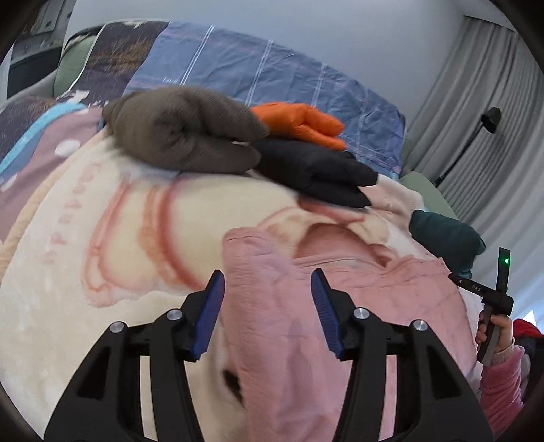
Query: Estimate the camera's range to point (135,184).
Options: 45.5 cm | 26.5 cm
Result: 26.5 cm
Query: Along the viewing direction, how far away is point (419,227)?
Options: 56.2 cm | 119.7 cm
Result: 56.2 cm
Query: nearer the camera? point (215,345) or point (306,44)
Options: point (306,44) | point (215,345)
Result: point (215,345)
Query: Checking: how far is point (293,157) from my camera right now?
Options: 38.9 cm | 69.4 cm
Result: 38.9 cm
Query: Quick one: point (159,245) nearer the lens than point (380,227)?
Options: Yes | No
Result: Yes
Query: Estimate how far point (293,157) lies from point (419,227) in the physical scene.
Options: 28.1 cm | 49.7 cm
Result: 49.7 cm
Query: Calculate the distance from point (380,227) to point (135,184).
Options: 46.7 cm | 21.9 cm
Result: 46.7 cm
